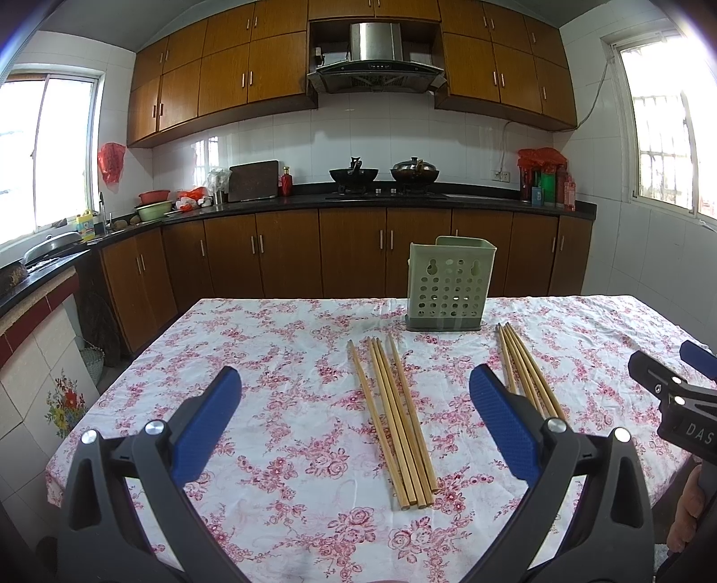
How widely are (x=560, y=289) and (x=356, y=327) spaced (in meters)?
1.750

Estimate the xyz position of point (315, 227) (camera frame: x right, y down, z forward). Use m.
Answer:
(-0.215, -0.343, 1.408)

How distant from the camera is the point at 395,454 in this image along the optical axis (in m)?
0.209

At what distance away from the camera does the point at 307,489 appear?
176 millimetres

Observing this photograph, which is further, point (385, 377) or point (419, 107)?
point (419, 107)

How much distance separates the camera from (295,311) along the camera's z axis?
1.552 feet

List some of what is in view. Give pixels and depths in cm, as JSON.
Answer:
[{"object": "green holder", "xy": [450, 283], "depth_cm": 37.3}]

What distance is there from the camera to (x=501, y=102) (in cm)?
123.8

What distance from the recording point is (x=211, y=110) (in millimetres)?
1301

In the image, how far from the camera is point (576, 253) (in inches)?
54.59

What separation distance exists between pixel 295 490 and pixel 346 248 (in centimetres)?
133.4

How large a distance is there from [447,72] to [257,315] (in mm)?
1712

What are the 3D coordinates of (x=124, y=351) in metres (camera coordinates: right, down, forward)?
(-1.322, 0.335, 1.129)

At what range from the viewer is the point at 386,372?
1.033ft

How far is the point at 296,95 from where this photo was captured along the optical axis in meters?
1.297

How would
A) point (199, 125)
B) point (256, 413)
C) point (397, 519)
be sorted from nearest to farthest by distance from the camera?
point (397, 519), point (256, 413), point (199, 125)

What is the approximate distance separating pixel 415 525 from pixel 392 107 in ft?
6.767

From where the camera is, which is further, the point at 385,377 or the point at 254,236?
the point at 254,236
